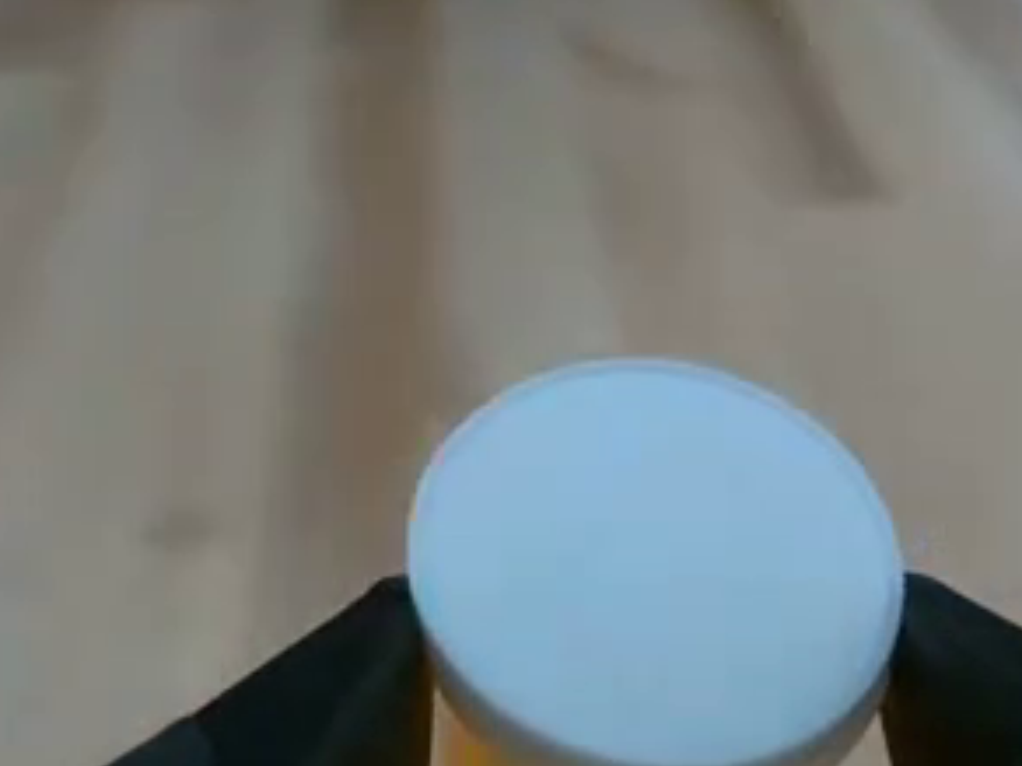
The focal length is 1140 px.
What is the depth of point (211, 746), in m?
0.071
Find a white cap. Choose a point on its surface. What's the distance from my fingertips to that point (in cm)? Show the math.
Where the fingertips would meet: pixel (670, 635), depth: about 11.0 cm
White cap: pixel (652, 543), depth: about 9.8 cm
Ahead = object depth - fingertip depth = 9.8 - 11.0 = -1.2 cm
Right of the fingertips: about -0.3 cm
Down from the fingertips: about -1.0 cm
Total distance = sqrt(ahead^2 + right^2 + down^2) = sqrt((-1.2)^2 + (-0.3)^2 + (-1.0)^2) = 1.6 cm
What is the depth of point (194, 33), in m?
0.404
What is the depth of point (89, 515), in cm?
24.2
